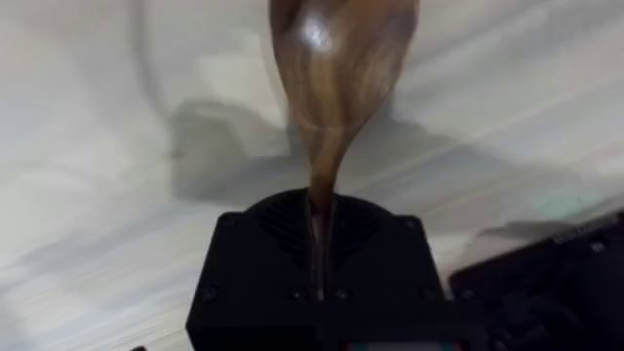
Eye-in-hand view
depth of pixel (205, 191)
23.3 cm
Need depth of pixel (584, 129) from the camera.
22.4 cm
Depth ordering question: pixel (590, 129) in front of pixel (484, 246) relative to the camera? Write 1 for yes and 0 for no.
1
